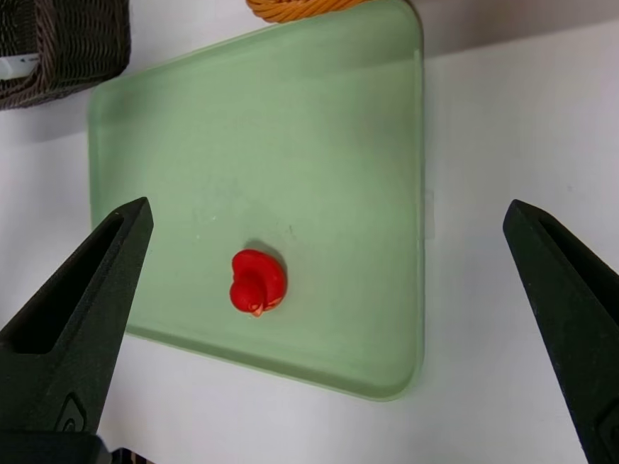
Is the statement that the red rubber duck outsizes the green tray at (259, 134) in real life untrue?
A) yes B) no

A

Which would you need a smaller bag to carry, the green tray at (259, 134) or the red rubber duck?
A) the green tray B) the red rubber duck

B

